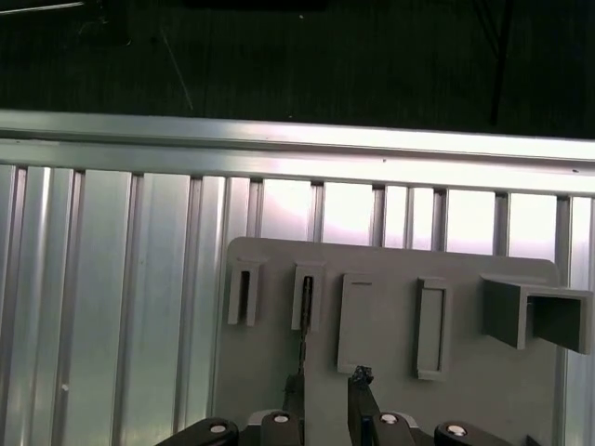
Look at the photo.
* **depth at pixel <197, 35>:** 106.4cm
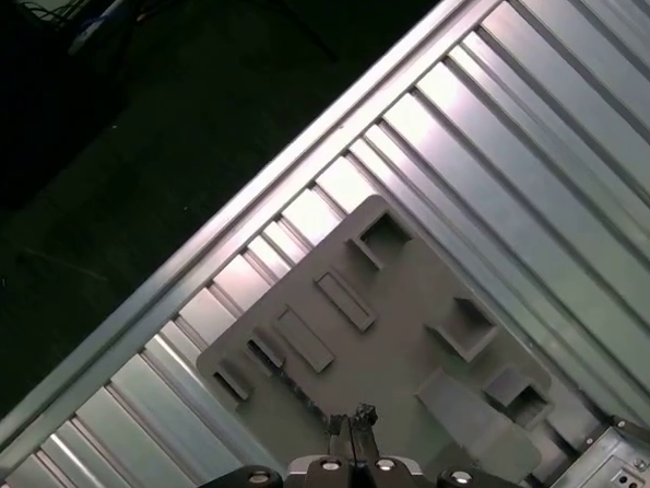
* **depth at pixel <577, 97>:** 37.4cm
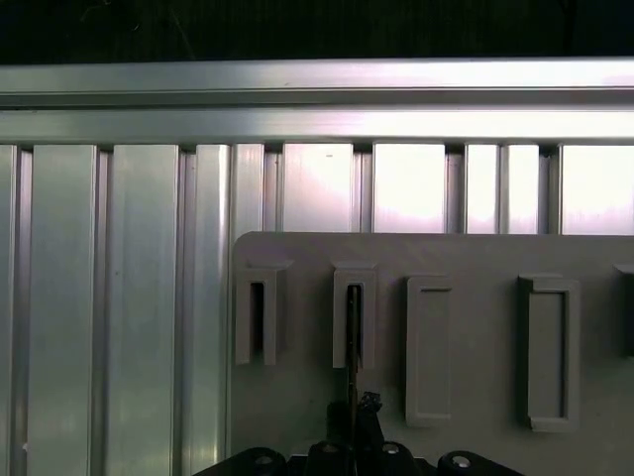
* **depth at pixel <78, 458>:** 18.0cm
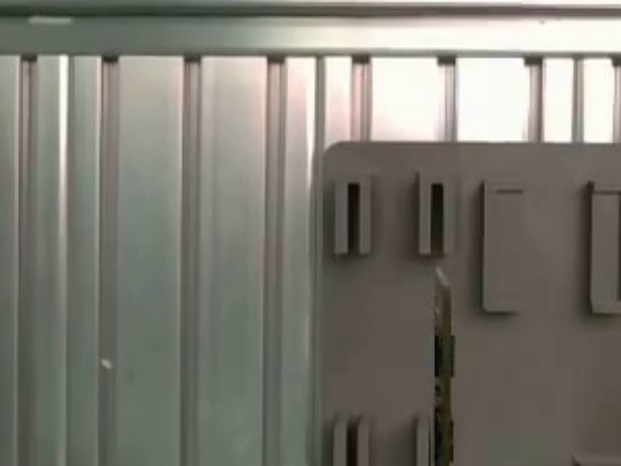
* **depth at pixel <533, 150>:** 36.0cm
